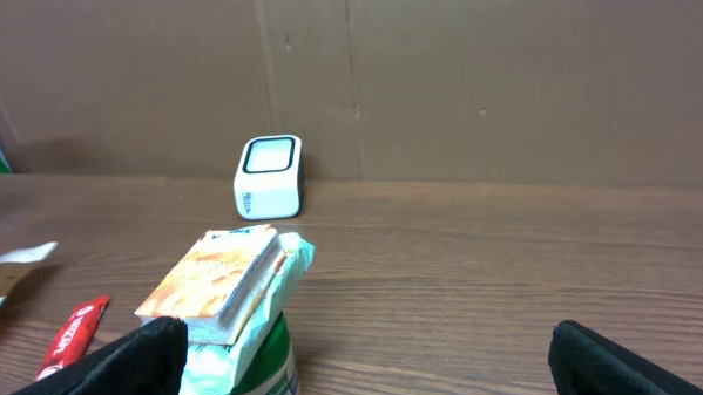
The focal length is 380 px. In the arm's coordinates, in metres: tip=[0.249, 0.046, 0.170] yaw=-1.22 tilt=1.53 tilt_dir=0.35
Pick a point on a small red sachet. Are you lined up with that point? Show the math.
Small red sachet: pixel (69, 346)
Where the gripper would land if lowered straight down: below the image
Offset right in the image ≈ -0.277 m
Offset up in the image ≈ 0.168 m
Image right, in the arm's axes = (cos(yaw), sin(yaw)) = (cos(-1.22), sin(-1.22)) = (0.344, -0.939)
Image up, in the arm's axes = (-sin(yaw), cos(yaw)) = (0.939, 0.344)
Move = offset right * image right + offset up * image up = -0.277 * (0.344, -0.939) + 0.168 * (0.939, 0.344) = (0.062, 0.318) m
New position = tip + move = (0.249, 0.046) + (0.062, 0.318) = (0.311, 0.364) m
Distance to move = sqrt(0.062^2 + 0.318^2) = 0.324 m
Lined up (within 0.02 m)? 0.324 >= 0.02, so no
